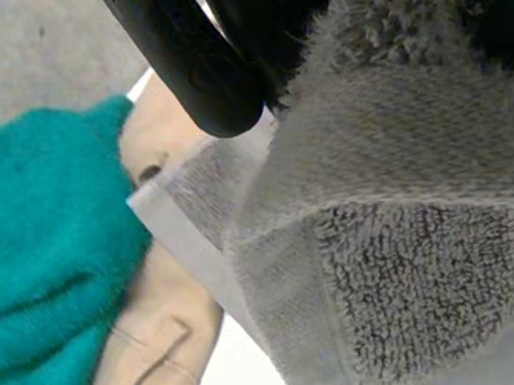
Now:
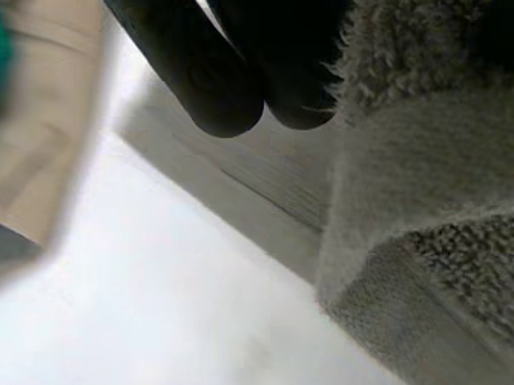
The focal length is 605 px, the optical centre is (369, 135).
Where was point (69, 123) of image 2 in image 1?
[193, 314]
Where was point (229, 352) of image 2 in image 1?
out of view
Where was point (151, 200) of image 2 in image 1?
out of view
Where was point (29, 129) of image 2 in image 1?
[157, 321]
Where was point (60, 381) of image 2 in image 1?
out of view
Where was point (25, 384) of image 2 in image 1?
out of view
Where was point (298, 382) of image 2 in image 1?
out of view
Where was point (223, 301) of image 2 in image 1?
out of view
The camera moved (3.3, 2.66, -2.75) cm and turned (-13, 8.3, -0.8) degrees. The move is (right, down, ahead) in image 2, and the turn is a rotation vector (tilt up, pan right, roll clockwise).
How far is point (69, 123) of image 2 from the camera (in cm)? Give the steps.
Match in image 1: (193, 314)
Lens distortion: small
With the camera's turn undone = (193, 314) rotated by (13, -8.3, 0.8) degrees = (101, 174)
Shift in y = 174 - 123 = 51 px
Pixels from centre = 174 - 135 = 39 px
Depth = (focal length · move down - pixels from centre · move ahead) / shift = (605 · 2.66 - 39 · (-2.75)) / 51 = (1609.3 - (-107.25)) / 51 = 1716.55 / 51 = 33.7 cm
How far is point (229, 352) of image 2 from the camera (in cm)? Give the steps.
Match in image 1: out of view, so can't triangulate
Estimated depth ≈ 25.5 cm
